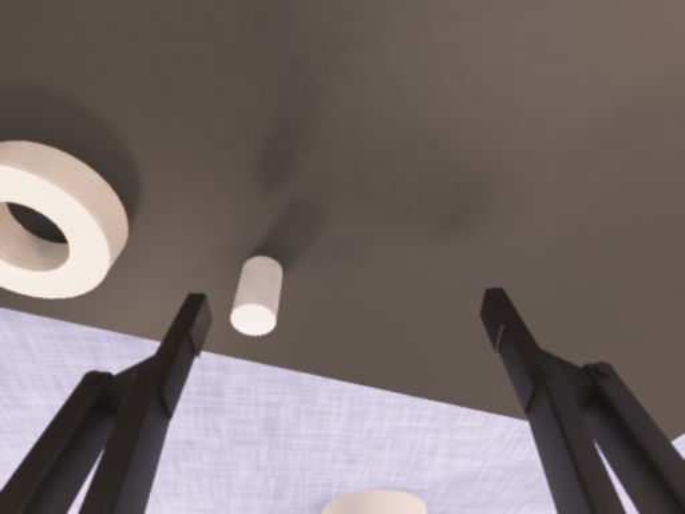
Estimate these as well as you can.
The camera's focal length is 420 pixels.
How big is the gap between the gripper tips and the cap?
(A) 17 millimeters (B) 8 millimeters (C) 4 millimeters (D) 37 millimeters
(D)

how far sideways is the roll of tape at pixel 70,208 from the tool tip
(A) right 97 millimeters (B) left 97 millimeters
(B)

On which side, left or right, of the fingers is the spot at pixel 56,336?
(A) left (B) right
(A)

How far do the arm's fingertips sit from the spot at pixel 527,178?
(A) 88 millimeters (B) 186 millimeters (C) 394 millimeters (D) 832 millimeters
(A)

Verify: TCP axis passes within 23 millimeters of the spot at pixel 332,142.
(A) No (B) Yes
(A)

If I'm looking through this camera, how far away is the spot at pixel 56,336?
(A) 1025 millimeters (B) 471 millimeters (C) 217 millimeters (D) 2229 millimeters
(C)

In the approach direction, what's the distance between the fingertips and the roll of tape? I need it in millimetres.
14 millimeters

